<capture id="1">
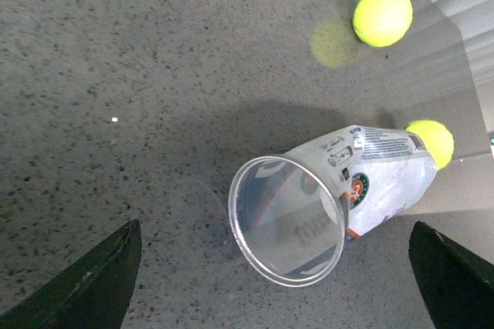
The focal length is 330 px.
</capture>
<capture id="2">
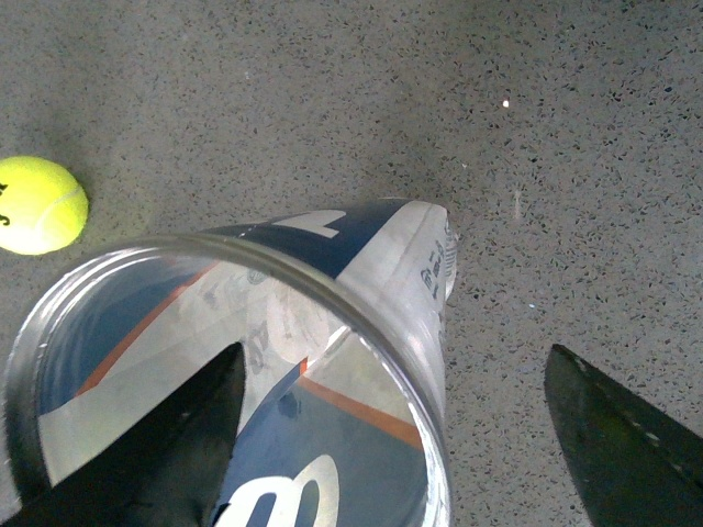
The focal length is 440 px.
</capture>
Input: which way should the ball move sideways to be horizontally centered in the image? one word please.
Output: right
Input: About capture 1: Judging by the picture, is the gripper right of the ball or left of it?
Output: left
